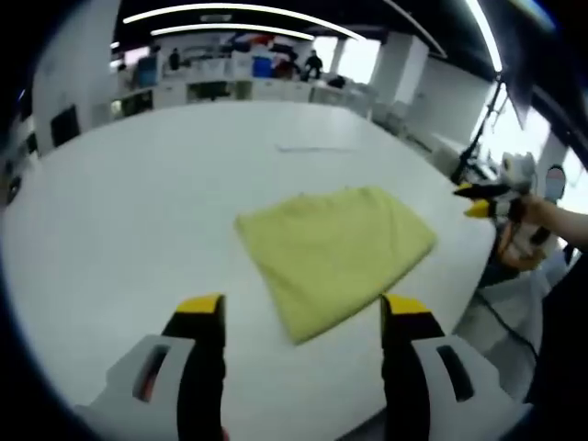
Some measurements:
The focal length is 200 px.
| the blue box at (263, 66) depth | 72.4 inches |
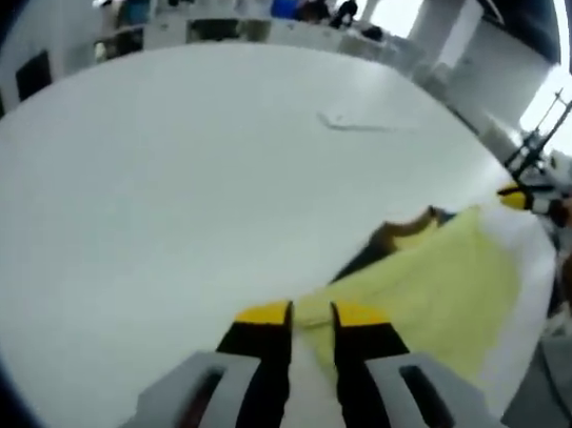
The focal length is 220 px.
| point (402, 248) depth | 9.1 inches |
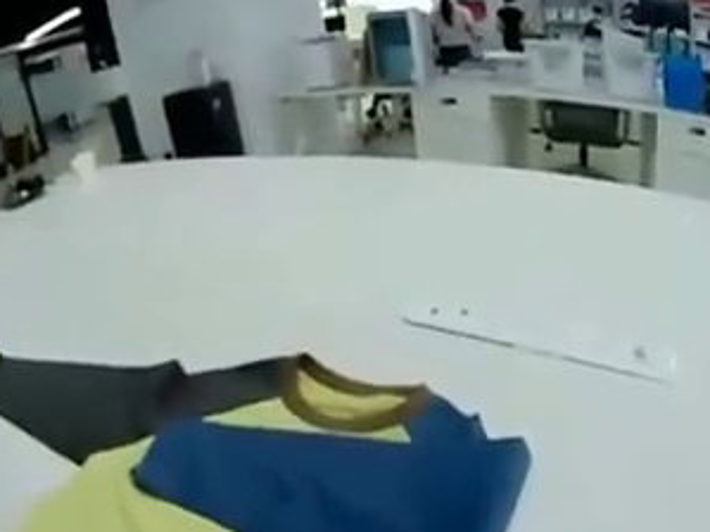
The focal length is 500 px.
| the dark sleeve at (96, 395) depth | 18.4 inches |
